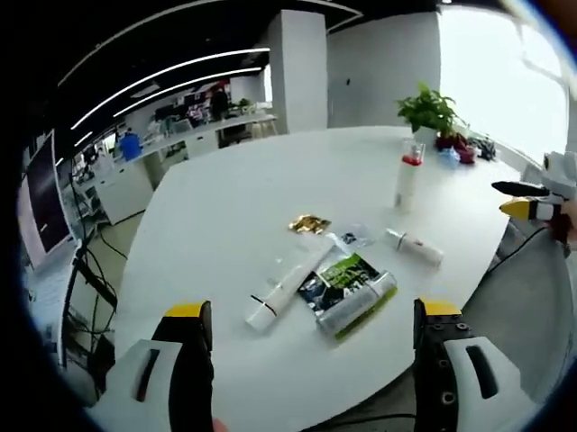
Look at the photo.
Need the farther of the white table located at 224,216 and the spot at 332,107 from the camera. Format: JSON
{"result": "spot at 332,107"}

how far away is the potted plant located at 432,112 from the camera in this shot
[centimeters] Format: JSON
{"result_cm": 68.1}

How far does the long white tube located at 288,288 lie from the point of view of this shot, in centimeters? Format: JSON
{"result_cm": 24.6}

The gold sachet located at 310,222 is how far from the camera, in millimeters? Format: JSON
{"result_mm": 392}

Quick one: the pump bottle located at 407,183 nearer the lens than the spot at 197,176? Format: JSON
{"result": true}

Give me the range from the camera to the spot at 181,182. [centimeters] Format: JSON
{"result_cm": 63.6}

